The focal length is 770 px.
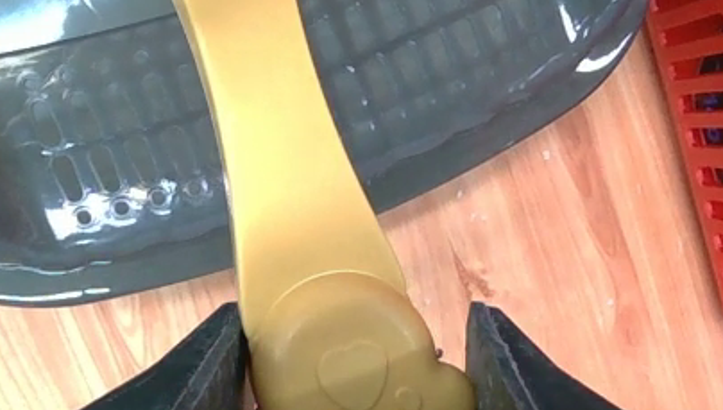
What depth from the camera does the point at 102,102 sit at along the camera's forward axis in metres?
0.21

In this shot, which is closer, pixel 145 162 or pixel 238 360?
pixel 238 360

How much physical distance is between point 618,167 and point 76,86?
0.714ft

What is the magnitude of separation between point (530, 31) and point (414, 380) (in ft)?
0.47

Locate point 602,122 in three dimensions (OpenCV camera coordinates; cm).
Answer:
(9.9, -3.4, 31.9)

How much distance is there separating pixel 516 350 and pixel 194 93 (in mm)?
132

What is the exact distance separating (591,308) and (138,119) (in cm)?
20.5

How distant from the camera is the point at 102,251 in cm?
20.5

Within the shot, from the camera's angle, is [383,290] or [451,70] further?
[451,70]

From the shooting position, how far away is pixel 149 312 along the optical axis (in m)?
0.28

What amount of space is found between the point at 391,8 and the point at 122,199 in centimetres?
9.3

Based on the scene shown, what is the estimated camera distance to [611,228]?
1.058ft

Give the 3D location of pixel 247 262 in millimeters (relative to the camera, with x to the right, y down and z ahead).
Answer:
(-18, 9, 123)

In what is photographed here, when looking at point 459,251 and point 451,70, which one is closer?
point 451,70

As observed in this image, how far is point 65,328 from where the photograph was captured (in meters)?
0.28

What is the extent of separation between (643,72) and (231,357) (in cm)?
25.6

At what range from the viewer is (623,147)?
0.32 m

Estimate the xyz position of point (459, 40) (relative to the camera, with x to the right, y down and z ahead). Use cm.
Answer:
(2.9, -4.8, 22.8)

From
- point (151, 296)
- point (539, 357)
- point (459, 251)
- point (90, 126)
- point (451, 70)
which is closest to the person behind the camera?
point (539, 357)

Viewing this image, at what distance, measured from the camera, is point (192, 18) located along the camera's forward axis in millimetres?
125

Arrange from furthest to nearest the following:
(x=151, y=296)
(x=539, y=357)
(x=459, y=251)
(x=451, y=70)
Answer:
(x=459, y=251)
(x=151, y=296)
(x=451, y=70)
(x=539, y=357)

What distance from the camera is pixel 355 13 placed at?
0.730ft

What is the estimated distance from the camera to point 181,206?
0.21m
